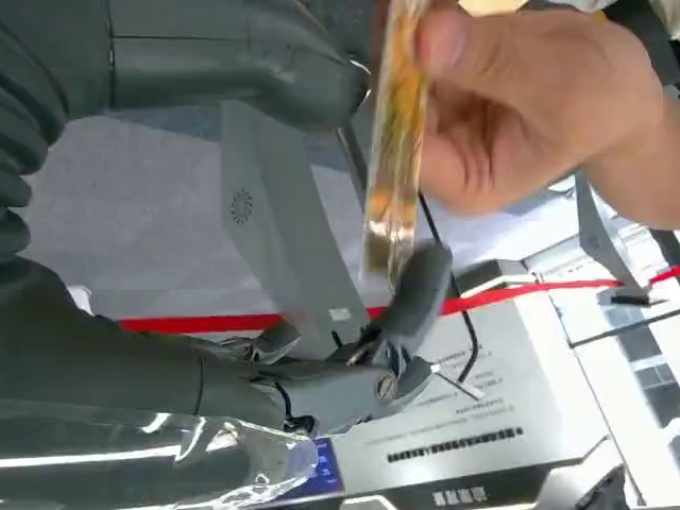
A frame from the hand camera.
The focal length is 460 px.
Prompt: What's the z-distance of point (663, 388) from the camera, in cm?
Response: 459 centimetres

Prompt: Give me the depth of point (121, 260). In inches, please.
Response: 93 inches

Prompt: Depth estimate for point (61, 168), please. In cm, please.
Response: 159 centimetres

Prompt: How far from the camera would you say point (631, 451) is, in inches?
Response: 184 inches

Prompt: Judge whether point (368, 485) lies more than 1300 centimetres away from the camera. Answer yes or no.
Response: No

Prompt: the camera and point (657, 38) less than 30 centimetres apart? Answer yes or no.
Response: No

